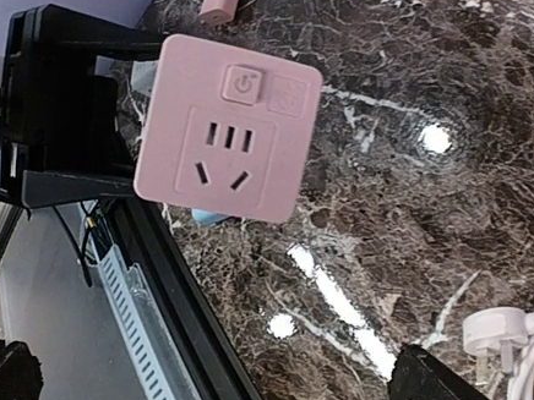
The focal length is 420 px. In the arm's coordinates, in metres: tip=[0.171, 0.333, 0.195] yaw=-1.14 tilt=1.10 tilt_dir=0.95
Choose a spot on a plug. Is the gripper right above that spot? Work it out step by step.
Plug: pixel (490, 332)
Where the gripper would land: (437, 340)
Offset right in the image ≈ 0.040 m
Offset up in the image ≈ 0.000 m
Image right, in the arm's axes = (cos(yaw), sin(yaw)) = (cos(-1.14), sin(-1.14)) = (0.418, -0.909)
Image up, in the arm's axes = (-sin(yaw), cos(yaw)) = (0.909, 0.418)
Move = offset right × image right + offset up × image up = 0.040 × (0.418, -0.909) + 0.000 × (0.909, 0.418) = (0.017, -0.036) m
New position = tip + move = (0.171, 0.333) + (0.017, -0.036) = (0.188, 0.297) m
Length of the move = √(0.017² + (-0.036)²) = 0.040 m
Lined up (within 0.02 m)? 0.040 ≥ 0.02, so no
